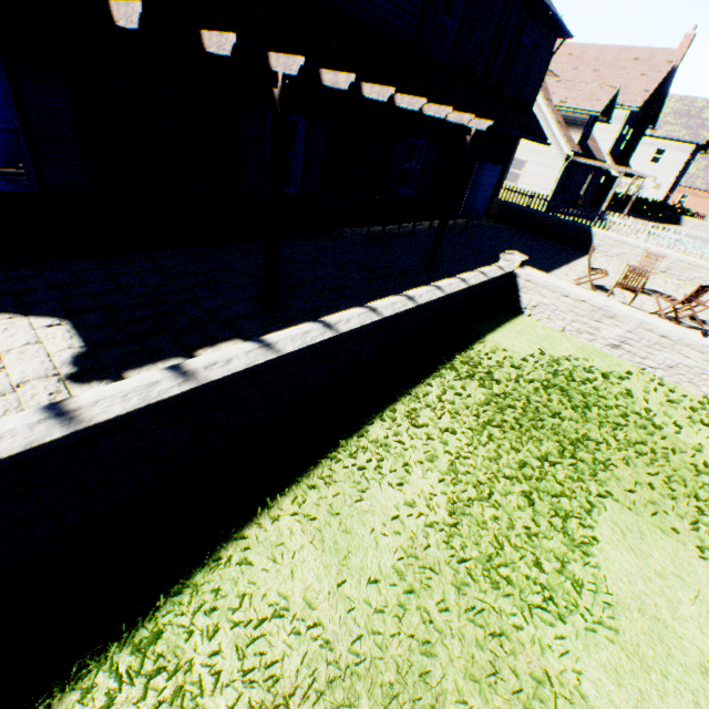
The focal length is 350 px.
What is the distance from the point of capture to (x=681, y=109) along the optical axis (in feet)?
126

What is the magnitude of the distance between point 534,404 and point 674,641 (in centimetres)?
267

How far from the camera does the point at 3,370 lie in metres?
3.63

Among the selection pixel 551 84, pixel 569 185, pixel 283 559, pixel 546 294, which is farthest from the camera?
pixel 569 185

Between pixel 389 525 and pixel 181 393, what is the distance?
2.21 m

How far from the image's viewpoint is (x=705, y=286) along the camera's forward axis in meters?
8.15

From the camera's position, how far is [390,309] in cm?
467

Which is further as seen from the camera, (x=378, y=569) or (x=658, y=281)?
(x=658, y=281)

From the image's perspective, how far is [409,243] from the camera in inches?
416

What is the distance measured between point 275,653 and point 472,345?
502cm

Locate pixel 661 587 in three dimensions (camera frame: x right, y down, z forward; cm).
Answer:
(282, 214, 325)

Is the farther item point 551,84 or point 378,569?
point 551,84

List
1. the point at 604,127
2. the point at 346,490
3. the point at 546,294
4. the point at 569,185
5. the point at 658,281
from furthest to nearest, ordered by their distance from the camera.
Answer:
the point at 604,127 → the point at 569,185 → the point at 658,281 → the point at 546,294 → the point at 346,490

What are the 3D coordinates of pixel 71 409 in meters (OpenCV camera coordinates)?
(-1.90, 0.37, 2.38)

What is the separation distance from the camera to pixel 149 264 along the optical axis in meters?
6.22

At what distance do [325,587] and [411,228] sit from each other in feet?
37.3

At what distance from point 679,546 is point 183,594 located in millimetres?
4722

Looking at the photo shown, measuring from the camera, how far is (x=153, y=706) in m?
2.21

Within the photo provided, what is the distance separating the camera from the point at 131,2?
2.77m

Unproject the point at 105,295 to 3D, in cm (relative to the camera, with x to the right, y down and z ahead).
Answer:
(-361, -86, 515)

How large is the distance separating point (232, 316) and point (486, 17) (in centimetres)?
1205

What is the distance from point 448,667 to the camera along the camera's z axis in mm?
2588

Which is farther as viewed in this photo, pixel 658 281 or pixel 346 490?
pixel 658 281
